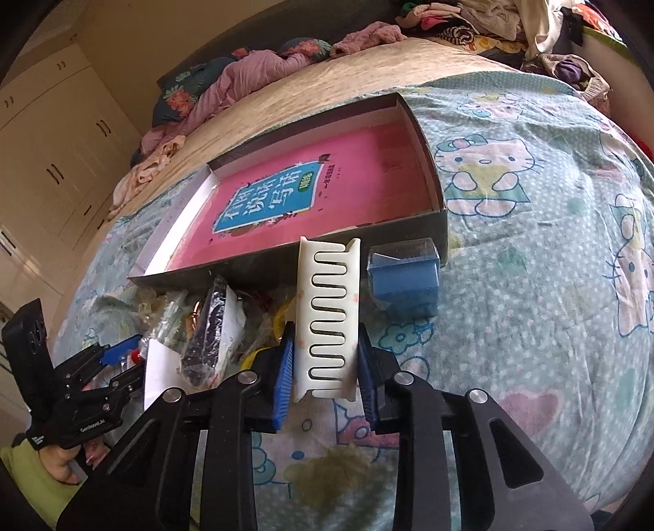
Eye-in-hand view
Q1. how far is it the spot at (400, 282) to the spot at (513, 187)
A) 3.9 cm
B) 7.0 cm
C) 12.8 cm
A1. C)

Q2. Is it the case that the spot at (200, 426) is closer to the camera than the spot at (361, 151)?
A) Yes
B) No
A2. A)

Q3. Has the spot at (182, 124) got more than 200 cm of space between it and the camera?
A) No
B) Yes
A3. A)

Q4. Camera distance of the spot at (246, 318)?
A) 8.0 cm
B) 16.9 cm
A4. B)

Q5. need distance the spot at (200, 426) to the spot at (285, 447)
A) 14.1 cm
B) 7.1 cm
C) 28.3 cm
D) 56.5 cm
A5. B)

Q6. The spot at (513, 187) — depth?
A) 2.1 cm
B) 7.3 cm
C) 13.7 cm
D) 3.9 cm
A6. C)

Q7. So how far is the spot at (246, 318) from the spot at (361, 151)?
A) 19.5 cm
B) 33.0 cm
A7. A)

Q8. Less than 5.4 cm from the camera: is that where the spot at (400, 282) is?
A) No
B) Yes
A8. A)

